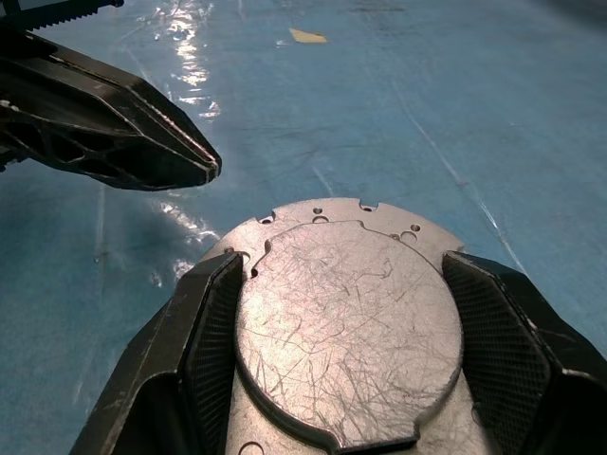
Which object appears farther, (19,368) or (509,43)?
(509,43)

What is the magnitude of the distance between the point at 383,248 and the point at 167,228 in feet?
0.33

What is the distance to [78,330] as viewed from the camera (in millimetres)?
132

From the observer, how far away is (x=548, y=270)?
15.6cm

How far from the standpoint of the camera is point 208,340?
0.07 m

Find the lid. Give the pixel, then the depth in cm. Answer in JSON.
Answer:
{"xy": [346, 327], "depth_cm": 8.4}

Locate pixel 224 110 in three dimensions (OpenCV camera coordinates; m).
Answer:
(-0.045, -0.071, 0.221)

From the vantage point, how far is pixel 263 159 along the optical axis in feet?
0.63

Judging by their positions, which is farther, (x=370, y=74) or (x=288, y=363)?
(x=370, y=74)

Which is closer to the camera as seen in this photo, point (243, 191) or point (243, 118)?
point (243, 191)

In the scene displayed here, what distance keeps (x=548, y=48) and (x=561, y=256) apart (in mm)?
232

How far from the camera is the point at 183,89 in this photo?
23.5 centimetres

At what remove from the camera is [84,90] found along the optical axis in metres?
0.10

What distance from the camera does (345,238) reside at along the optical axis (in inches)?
4.09

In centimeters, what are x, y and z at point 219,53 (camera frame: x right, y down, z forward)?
(-5.8, -12.9, 27.0)

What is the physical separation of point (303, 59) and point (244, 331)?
236 millimetres

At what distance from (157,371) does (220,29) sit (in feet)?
0.99

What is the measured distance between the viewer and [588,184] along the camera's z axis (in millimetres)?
194
